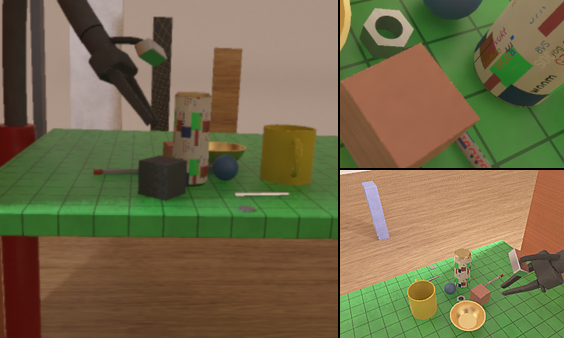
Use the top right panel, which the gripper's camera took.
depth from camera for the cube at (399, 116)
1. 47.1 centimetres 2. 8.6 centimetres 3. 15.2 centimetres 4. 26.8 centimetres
3
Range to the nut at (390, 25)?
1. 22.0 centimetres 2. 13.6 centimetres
1
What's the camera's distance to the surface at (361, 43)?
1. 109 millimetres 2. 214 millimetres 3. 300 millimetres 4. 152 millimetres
2
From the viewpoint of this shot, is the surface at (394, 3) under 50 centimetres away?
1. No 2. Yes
2
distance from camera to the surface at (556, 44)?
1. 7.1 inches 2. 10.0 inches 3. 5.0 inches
1
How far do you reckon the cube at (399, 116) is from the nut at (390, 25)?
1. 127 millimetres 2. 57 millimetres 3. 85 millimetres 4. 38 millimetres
3
